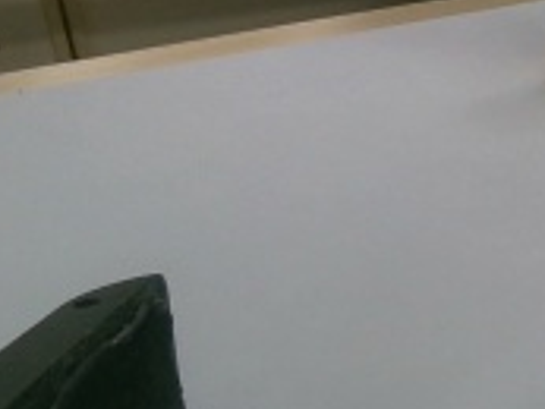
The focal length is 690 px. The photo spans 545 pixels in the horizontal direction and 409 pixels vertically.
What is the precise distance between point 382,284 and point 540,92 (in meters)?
0.21

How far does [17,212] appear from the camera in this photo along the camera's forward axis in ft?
1.01

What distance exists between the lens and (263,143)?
13.79 inches

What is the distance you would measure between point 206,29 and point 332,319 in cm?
146.4

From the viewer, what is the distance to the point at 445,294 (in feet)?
0.79

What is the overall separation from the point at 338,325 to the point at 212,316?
1.70 inches

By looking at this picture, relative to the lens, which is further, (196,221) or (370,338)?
(196,221)

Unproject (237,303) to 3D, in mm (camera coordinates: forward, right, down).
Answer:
(247, -11, 35)

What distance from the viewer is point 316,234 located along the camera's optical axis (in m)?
0.28

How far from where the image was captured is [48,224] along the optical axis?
0.30 m

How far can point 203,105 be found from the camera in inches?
15.40

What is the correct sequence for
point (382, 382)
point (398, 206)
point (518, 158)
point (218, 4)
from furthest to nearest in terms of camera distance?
point (218, 4) > point (518, 158) > point (398, 206) > point (382, 382)

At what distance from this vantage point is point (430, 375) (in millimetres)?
208

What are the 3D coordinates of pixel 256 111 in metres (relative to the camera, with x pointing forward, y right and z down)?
(0.381, -0.006, -0.049)

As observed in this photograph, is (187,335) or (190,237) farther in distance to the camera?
(190,237)

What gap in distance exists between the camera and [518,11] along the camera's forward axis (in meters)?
0.52

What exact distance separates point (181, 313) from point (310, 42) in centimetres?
27.2

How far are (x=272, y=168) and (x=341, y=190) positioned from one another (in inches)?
1.47

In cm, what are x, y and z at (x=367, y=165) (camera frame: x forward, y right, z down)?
(32.5, 4.5, -1.9)

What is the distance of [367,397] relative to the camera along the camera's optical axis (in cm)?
20.3

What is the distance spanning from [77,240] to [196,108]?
0.406 ft

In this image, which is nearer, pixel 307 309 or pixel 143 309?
pixel 143 309

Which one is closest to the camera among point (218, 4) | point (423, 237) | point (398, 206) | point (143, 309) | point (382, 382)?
point (143, 309)
